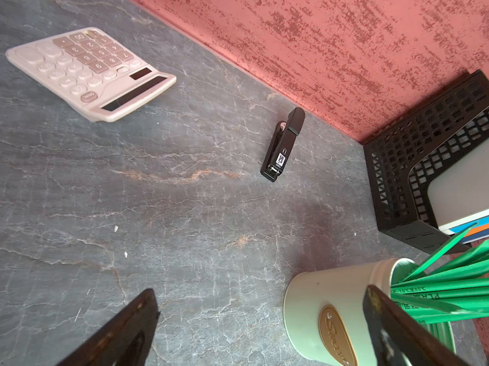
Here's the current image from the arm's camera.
Measured against the claw, the black stapler lies right.
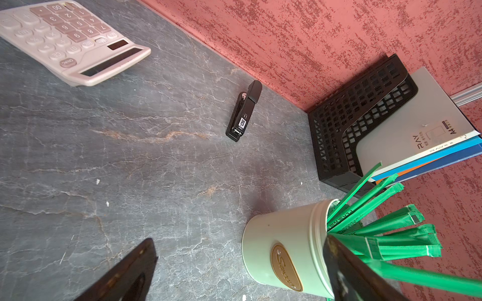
Measured against the claw, the black stapler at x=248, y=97 lies right.
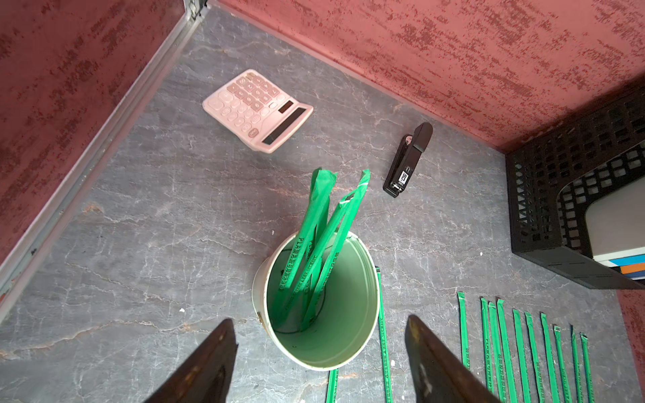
Measured against the claw, the black stapler lies right.
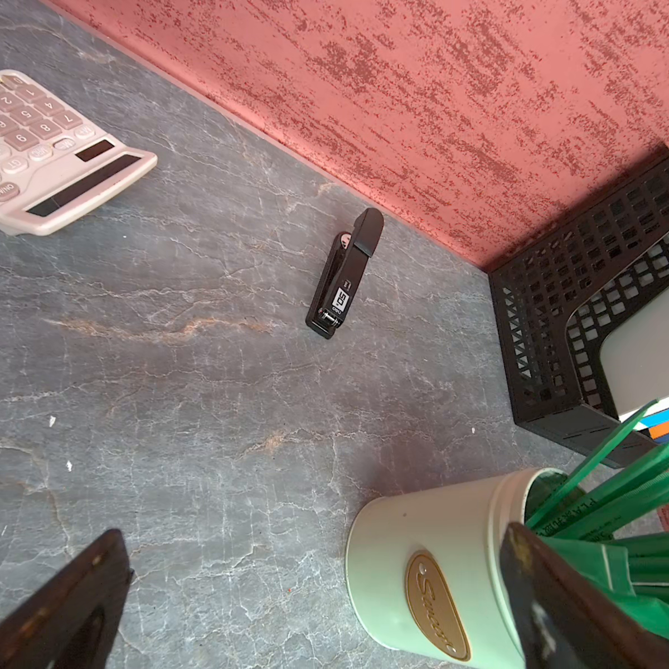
Measured against the claw, the black stapler lies right.
